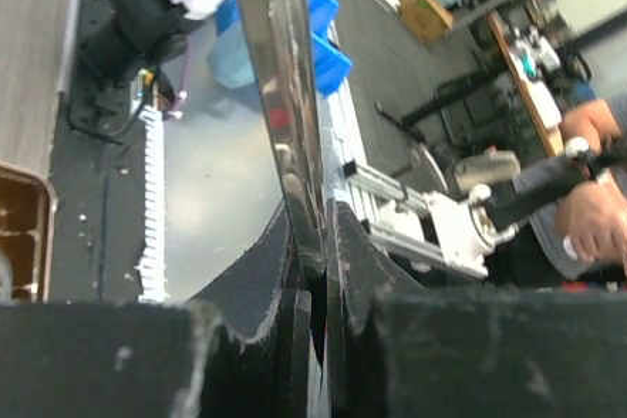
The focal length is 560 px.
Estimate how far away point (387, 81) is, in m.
3.950
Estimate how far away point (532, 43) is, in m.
3.313
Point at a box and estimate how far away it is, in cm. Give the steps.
Pixel: (427, 19)
Opposite edges: (406, 27), (434, 0)
Span in pixels = sqrt((434 - 406)^2 + (27 - 0)^2) = 39 px
Physical span: about 34.2 cm
Depth = focal length * physical span / span in pixels = 560 * 34.2 / 39 = 491.1 cm
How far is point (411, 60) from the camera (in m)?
4.680
